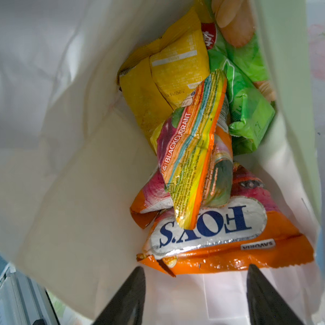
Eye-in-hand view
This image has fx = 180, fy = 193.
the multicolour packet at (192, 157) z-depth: 0.12 m
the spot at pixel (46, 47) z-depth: 0.08 m
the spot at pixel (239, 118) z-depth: 0.14 m
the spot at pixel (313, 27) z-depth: 0.26 m
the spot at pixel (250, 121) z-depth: 0.14 m
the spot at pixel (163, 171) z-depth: 0.13 m
